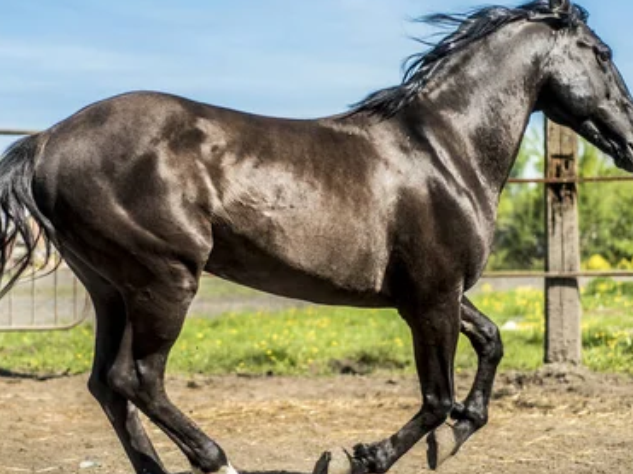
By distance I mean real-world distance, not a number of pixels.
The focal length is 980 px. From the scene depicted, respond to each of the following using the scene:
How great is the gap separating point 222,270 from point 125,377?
2.12ft

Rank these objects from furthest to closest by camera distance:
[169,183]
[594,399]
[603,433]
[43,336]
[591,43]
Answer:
1. [43,336]
2. [594,399]
3. [603,433]
4. [591,43]
5. [169,183]

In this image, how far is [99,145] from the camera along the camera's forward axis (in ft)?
13.6

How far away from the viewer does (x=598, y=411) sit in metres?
7.31

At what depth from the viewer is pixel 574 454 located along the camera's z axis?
5854 millimetres

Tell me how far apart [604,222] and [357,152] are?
28457 mm

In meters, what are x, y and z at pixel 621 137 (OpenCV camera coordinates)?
(1.60, -0.52, 5.18)

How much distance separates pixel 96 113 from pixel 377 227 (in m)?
1.36

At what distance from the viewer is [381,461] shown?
4499mm

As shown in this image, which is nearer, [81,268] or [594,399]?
[81,268]

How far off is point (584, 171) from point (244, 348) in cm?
1996

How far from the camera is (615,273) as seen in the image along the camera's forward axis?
8.18m

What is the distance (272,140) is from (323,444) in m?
2.75

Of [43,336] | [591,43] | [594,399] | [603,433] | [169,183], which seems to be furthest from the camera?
[43,336]

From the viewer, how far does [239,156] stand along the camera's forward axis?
4.26 metres

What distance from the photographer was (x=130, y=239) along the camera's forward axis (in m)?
4.10

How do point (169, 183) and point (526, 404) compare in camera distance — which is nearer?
point (169, 183)

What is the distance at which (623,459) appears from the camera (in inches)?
222

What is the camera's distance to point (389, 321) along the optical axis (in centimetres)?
1410

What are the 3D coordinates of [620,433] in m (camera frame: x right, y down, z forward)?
(2.01, 1.30, 6.46)

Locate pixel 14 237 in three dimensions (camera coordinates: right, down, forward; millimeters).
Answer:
(-1338, 4, 4300)

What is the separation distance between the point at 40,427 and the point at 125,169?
369 cm

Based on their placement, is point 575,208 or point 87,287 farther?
point 575,208
